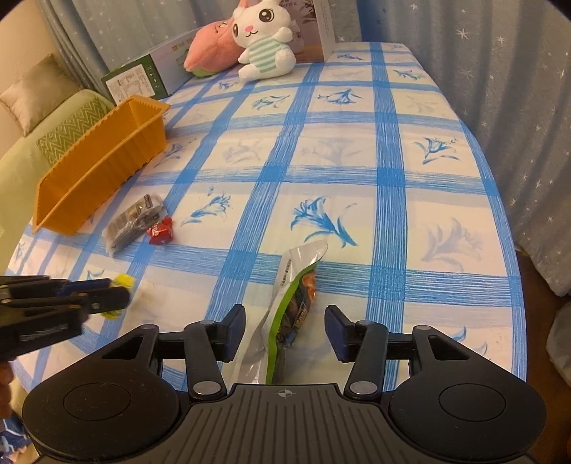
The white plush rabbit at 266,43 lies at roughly 15 inches from the camera.
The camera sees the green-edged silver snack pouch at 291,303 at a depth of 5 inches.
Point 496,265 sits 7 inches from the camera.
